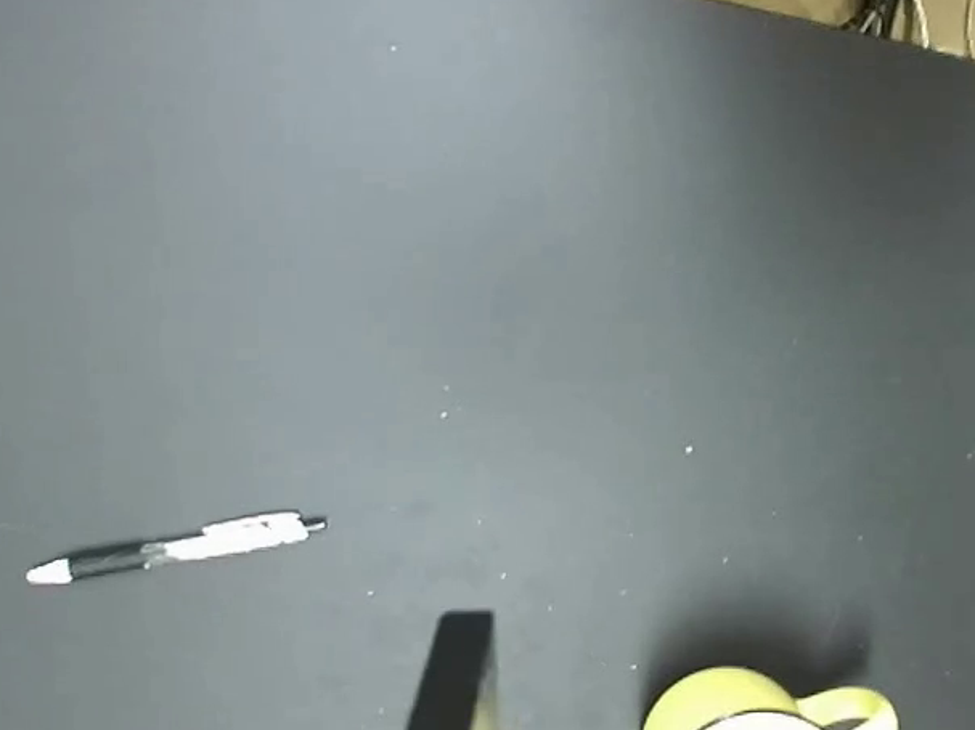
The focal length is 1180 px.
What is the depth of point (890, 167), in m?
0.572
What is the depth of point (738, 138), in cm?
56.3
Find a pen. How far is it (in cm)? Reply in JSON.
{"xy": [275, 528], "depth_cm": 57.3}
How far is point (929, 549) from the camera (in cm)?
60.9
